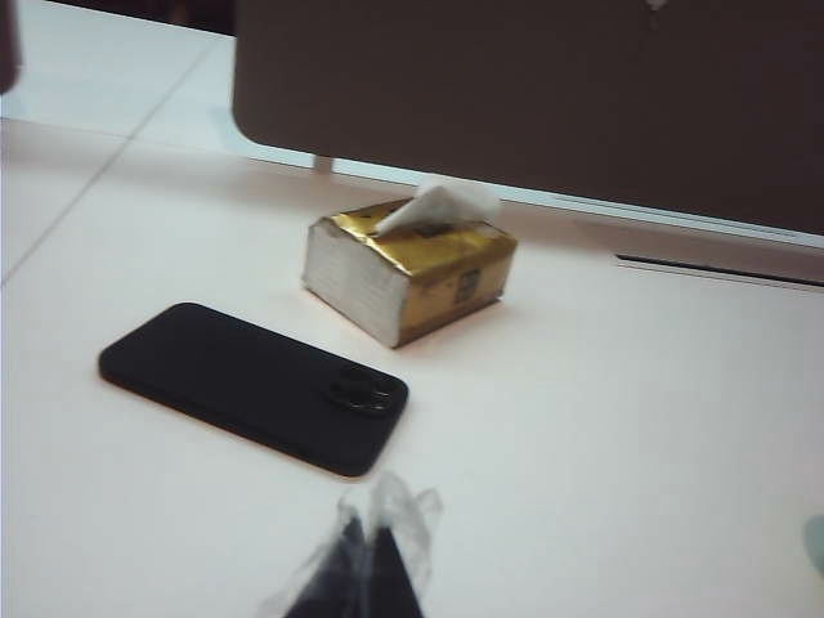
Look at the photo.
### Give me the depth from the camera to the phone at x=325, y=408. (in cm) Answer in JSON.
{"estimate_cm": 31.9}

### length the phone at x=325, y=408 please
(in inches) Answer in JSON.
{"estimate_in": 6.4}

